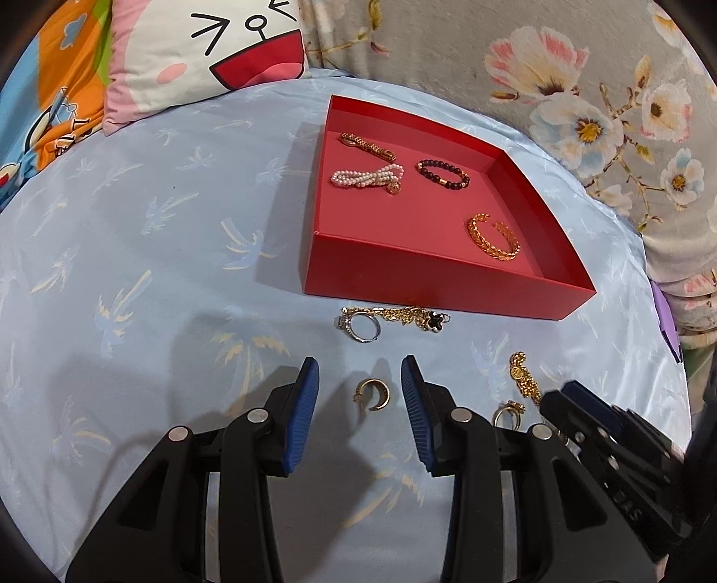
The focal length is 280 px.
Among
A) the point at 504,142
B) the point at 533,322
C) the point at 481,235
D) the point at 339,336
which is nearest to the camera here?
the point at 339,336

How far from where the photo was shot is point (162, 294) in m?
0.134

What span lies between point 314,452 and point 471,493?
0.290 ft

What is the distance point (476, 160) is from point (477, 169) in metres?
0.015

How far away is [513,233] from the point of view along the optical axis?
0.257 metres

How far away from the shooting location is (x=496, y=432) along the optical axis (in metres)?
0.070

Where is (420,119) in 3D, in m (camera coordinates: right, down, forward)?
(0.075, -0.208, 0.281)

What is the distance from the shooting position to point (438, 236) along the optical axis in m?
0.227

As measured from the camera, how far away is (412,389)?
3.81 inches

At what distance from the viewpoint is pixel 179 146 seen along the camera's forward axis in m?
0.215

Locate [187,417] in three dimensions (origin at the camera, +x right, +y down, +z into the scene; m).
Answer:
(-0.083, 0.061, 0.105)

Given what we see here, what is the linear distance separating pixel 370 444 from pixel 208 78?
17.79 inches

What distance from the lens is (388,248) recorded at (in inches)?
5.08

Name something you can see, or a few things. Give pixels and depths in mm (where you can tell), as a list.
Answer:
- black clover charm (435, 321): 172 mm
- silver ring (361, 326)
- open gold braided cuff (493, 240): 250 mm
- small gold ring (373, 393)
- white pearl bracelet (368, 177)
- gold link bracelet (368, 146)

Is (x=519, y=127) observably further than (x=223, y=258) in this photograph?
Yes

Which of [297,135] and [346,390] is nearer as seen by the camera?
[346,390]

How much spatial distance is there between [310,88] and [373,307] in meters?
0.377

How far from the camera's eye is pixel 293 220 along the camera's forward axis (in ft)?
0.633
